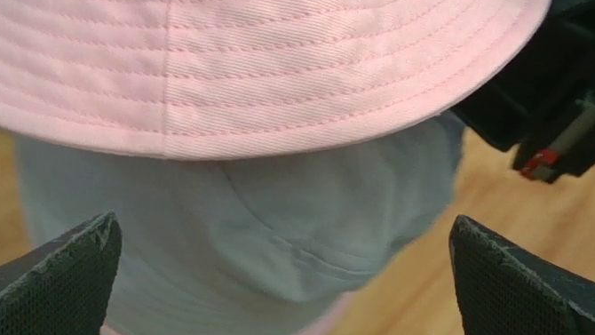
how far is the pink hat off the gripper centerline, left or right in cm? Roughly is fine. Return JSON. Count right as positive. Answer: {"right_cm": -2}
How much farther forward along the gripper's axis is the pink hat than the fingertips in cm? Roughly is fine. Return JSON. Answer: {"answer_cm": 6}
